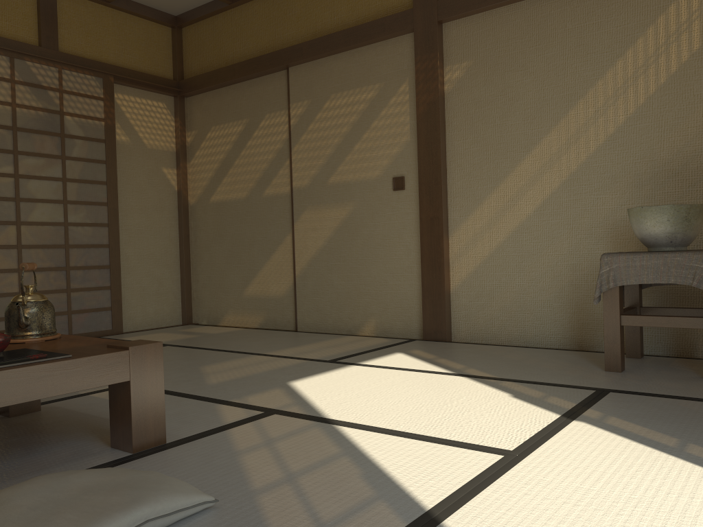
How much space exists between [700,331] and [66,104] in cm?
485

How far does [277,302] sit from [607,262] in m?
3.03

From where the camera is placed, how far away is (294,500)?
156cm

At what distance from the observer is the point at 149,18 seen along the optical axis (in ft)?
18.7

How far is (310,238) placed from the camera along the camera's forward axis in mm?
5054

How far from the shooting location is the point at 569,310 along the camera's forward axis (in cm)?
379

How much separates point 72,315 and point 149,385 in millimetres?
3363

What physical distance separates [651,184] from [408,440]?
2364 mm

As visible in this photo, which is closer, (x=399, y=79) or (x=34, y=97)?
(x=399, y=79)

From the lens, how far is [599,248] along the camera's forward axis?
3.67 meters

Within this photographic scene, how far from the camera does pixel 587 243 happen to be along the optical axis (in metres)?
3.72

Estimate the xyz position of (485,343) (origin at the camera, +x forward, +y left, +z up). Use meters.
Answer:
(4.14, -0.91, -0.54)

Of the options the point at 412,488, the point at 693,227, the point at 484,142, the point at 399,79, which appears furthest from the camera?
the point at 399,79

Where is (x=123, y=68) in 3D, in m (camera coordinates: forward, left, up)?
(5.44, 2.03, 1.74)

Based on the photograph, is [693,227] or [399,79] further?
[399,79]

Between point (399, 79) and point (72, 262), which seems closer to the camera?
point (399, 79)

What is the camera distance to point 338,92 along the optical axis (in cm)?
483

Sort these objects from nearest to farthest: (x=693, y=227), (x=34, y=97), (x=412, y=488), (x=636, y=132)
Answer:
(x=412, y=488), (x=693, y=227), (x=636, y=132), (x=34, y=97)

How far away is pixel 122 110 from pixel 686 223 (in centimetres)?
464

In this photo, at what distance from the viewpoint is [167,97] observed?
5890 mm

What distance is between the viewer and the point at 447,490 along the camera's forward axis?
159 cm

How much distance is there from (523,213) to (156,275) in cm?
349

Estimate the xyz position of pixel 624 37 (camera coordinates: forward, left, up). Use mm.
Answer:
(3554, -1593, 1321)
